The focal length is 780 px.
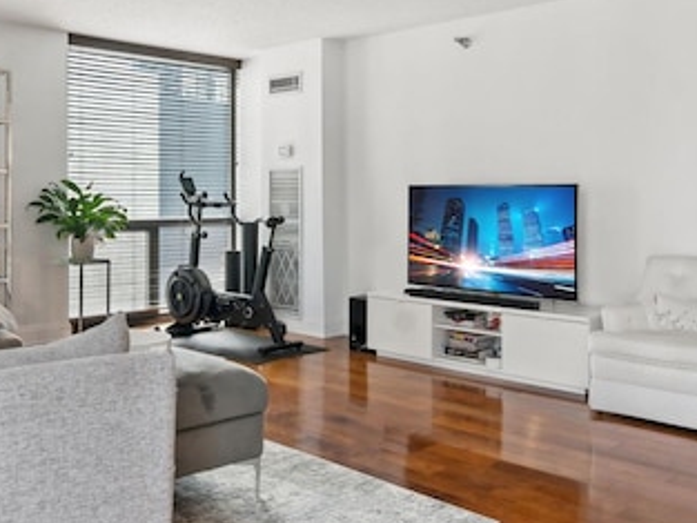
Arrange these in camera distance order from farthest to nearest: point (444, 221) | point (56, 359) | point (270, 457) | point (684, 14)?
point (444, 221), point (684, 14), point (270, 457), point (56, 359)

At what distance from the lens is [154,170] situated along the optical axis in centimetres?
662

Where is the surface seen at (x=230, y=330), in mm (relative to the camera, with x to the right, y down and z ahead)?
(-1017, 583, 6588)

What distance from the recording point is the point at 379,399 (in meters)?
4.65

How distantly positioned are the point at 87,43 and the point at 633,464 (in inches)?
189

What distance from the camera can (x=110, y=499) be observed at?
1756mm

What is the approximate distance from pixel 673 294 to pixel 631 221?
59 cm

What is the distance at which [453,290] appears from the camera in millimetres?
5617

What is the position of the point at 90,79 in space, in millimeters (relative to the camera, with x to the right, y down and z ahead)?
(-2113, -1492, 6071)

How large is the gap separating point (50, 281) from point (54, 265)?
123 millimetres

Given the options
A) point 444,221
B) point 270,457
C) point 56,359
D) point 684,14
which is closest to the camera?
point 56,359

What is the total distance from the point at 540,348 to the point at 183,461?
2.85 m

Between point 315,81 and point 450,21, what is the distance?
1.21 m

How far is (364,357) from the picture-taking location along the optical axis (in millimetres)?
5814

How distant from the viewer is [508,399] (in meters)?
4.78

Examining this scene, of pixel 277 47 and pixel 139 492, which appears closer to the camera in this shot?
pixel 139 492

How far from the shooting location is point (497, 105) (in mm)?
5621

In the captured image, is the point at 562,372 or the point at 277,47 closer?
the point at 562,372

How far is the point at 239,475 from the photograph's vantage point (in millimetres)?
3351

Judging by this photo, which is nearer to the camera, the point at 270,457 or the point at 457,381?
the point at 270,457

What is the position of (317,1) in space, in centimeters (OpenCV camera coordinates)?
(-21, -172, 504)

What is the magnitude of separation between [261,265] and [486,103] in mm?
2050

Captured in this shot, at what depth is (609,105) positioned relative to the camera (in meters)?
5.12
